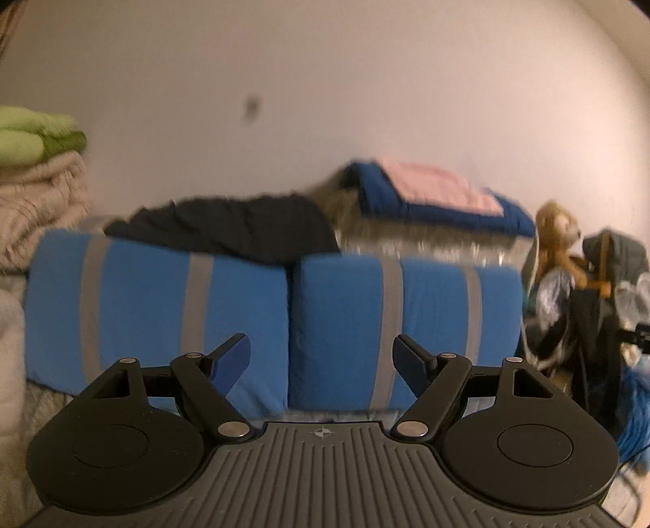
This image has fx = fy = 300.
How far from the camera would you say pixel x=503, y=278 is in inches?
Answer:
24.3 inches
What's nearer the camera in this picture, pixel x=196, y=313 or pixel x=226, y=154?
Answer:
pixel x=196, y=313
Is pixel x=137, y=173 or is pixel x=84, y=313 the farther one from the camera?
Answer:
pixel x=137, y=173
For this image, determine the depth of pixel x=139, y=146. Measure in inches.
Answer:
26.0 inches
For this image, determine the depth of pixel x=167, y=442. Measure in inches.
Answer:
2.0 inches
